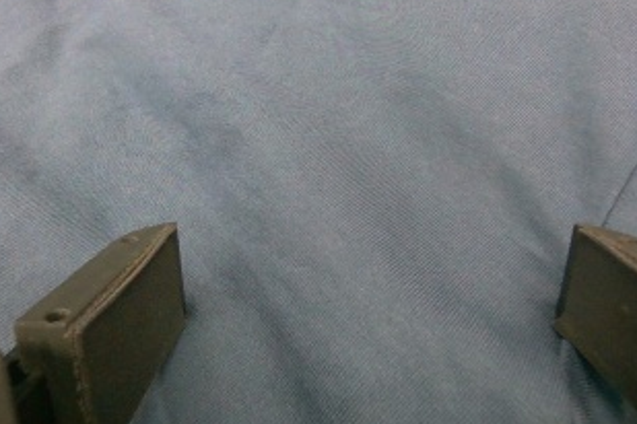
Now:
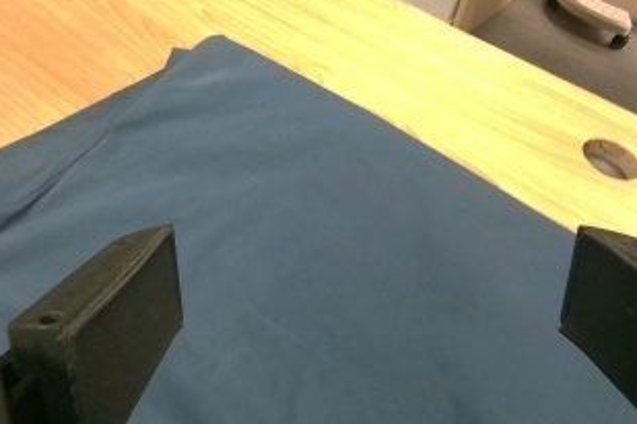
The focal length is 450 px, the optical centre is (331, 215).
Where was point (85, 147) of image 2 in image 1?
out of view
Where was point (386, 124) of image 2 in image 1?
out of view
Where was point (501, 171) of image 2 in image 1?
out of view
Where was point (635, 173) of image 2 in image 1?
out of view
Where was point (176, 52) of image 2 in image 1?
out of view
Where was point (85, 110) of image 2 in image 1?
out of view
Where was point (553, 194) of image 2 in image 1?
out of view
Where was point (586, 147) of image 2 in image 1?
out of view
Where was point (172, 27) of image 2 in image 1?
out of view
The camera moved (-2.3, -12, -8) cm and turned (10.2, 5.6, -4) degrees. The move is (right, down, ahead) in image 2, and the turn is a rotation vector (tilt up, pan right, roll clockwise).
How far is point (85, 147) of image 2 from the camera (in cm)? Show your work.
Same point in image 1: out of view, so can't triangulate
Estimated depth ≈ 30.6 cm
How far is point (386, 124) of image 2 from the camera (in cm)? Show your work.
Same point in image 1: out of view, so can't triangulate
Estimated depth ≈ 35.5 cm
